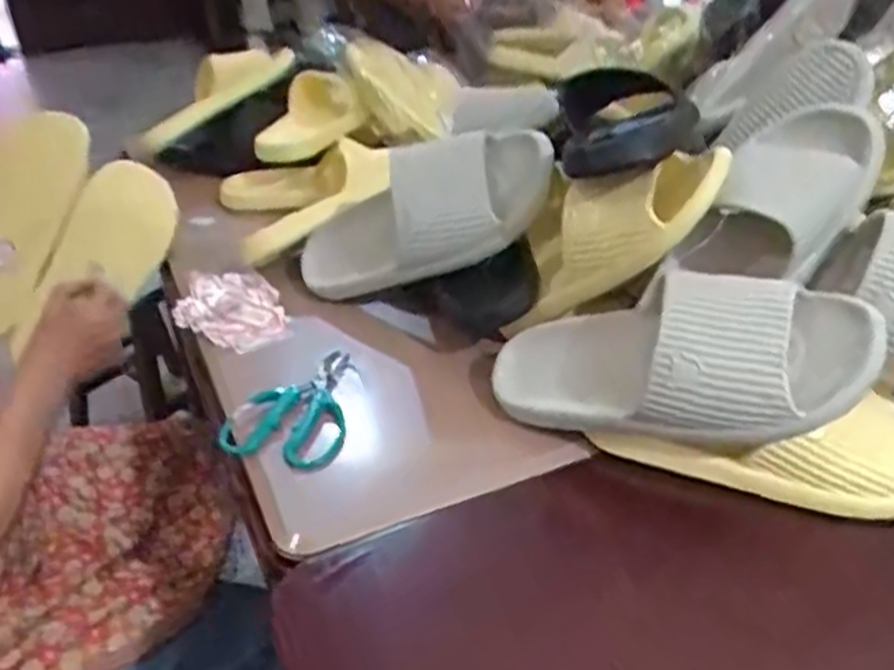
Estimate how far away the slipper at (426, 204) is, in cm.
77.6
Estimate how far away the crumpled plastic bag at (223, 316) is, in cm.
82.1
